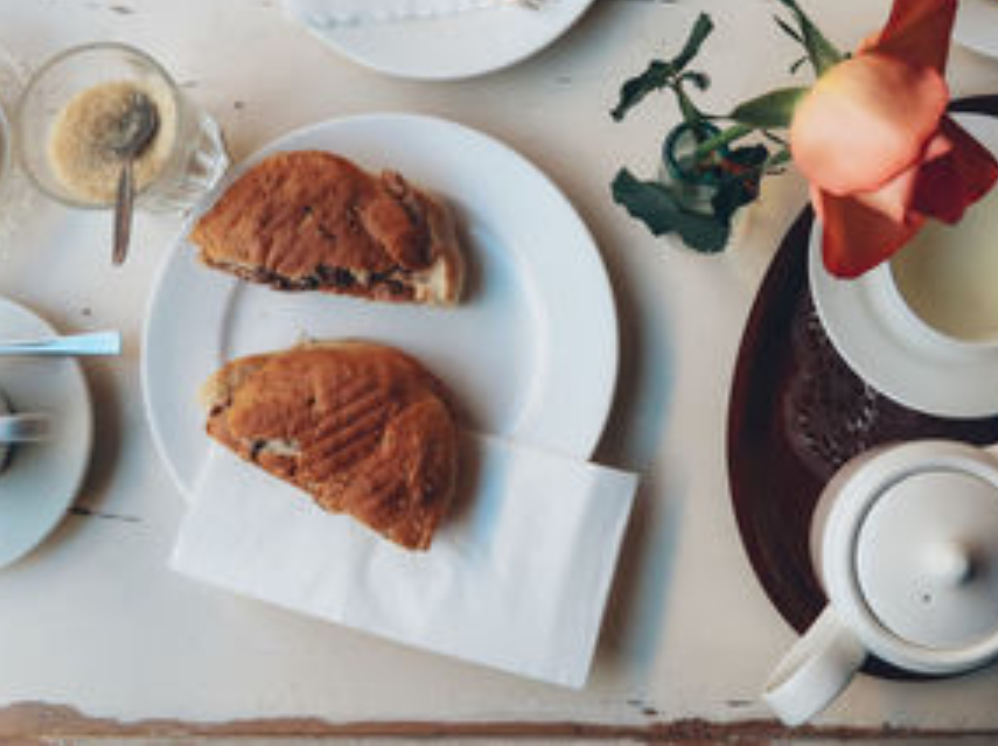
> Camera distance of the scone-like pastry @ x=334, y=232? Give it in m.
In camera coordinates, the scone-like pastry @ x=334, y=232 has a depth of 0.76 m.
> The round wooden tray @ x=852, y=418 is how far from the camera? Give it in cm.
From the viewpoint of this photo, the round wooden tray @ x=852, y=418 is 78 cm away.
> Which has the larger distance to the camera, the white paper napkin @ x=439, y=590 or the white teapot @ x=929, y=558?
Of the white paper napkin @ x=439, y=590 and the white teapot @ x=929, y=558, the one sitting further away is the white paper napkin.
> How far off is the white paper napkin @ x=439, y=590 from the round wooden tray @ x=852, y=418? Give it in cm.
Between the round wooden tray @ x=852, y=418 and the white paper napkin @ x=439, y=590, the distance is 23 cm.
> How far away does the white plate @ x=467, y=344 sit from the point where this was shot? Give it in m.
The range from the camera to the white plate @ x=467, y=344 is 0.80 m.
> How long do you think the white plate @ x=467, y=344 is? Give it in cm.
The longest visible dimension of the white plate @ x=467, y=344 is 25 cm.
